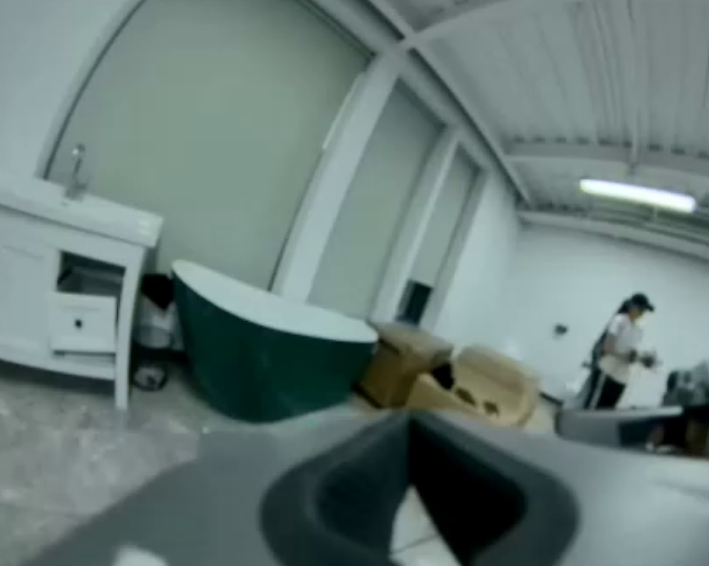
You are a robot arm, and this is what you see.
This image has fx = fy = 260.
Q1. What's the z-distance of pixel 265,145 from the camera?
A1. About 159cm

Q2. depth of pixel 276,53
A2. About 139cm

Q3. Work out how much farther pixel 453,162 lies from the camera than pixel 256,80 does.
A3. About 119cm

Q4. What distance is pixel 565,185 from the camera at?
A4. About 255cm

